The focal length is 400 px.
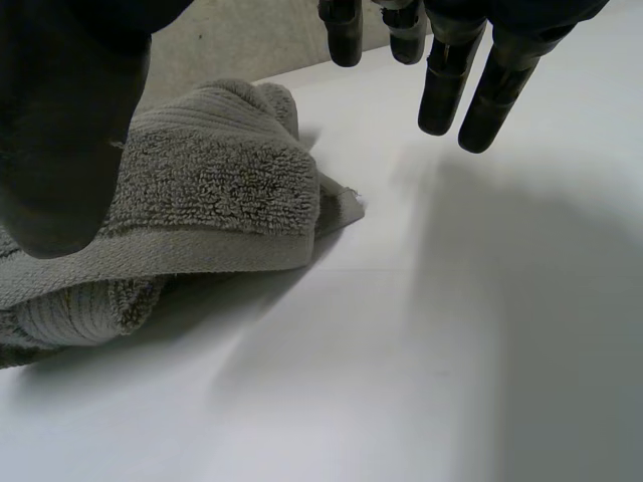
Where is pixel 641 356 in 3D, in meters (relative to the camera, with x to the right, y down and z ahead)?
(0.141, 0.052, 0.171)

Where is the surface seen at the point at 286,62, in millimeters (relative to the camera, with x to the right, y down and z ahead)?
(-55, -310, 699)

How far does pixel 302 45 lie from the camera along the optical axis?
671 millimetres

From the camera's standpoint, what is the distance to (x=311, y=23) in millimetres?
644

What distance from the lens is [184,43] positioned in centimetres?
74.7

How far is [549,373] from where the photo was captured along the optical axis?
0.587 feet

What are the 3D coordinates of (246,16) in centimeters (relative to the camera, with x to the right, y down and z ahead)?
(-12.2, -38.0, 67.5)

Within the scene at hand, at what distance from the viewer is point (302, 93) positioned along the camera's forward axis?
1.773 ft

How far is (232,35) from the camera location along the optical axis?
70.5 centimetres

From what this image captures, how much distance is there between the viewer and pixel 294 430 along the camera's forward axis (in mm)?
201

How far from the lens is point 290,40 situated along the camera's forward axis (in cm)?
67.3

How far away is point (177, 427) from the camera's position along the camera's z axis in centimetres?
22.3
